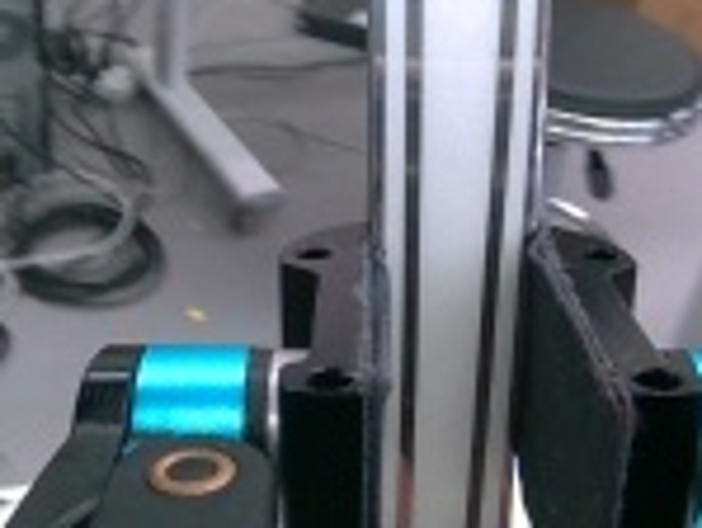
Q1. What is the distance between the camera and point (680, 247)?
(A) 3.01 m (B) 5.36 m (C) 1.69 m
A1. (C) 1.69 m

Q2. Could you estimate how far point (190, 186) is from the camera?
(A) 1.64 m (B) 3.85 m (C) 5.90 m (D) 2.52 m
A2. (A) 1.64 m

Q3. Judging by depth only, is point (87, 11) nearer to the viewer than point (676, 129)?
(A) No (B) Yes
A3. (A) No

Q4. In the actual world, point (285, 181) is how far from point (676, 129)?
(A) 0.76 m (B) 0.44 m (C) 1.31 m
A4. (A) 0.76 m

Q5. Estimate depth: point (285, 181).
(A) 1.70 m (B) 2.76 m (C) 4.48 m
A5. (A) 1.70 m

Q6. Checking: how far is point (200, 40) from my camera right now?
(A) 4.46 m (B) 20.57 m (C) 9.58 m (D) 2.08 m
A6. (D) 2.08 m

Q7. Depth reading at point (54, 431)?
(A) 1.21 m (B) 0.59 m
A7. (A) 1.21 m

